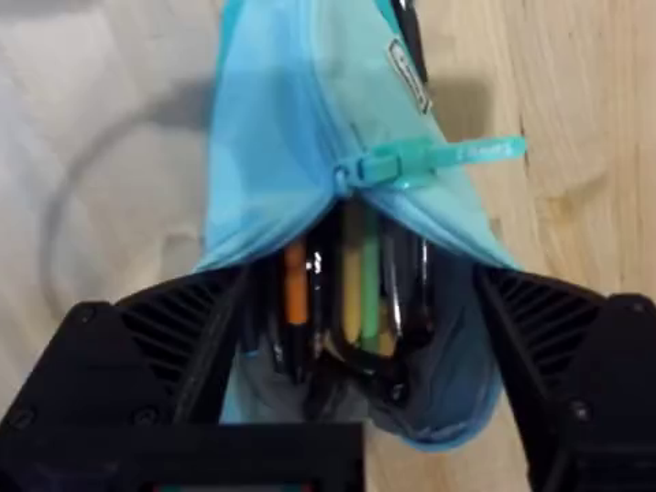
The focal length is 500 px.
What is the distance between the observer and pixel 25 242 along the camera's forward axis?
0.836 feet

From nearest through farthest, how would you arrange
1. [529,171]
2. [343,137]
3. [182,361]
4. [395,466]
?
[182,361] → [343,137] → [529,171] → [395,466]

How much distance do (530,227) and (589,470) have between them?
0.200 meters

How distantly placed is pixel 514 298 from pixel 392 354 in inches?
4.06

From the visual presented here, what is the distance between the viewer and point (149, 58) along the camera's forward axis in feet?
0.768

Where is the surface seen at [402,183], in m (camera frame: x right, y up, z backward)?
(0.028, 0.024, -0.188)

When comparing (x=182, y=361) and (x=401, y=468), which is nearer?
(x=182, y=361)

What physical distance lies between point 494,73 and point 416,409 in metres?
0.174

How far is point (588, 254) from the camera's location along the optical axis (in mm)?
291

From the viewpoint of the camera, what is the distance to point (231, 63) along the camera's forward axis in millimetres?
225

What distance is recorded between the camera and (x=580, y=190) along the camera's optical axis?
27.8cm

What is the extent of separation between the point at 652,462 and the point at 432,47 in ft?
0.674

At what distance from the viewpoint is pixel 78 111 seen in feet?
0.782

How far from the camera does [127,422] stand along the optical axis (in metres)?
0.111

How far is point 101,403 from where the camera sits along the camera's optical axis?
0.117m

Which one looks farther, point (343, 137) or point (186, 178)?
point (186, 178)

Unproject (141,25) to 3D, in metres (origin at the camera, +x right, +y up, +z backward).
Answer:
(-0.084, 0.100, -0.229)

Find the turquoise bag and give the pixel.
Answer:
[324, 164]
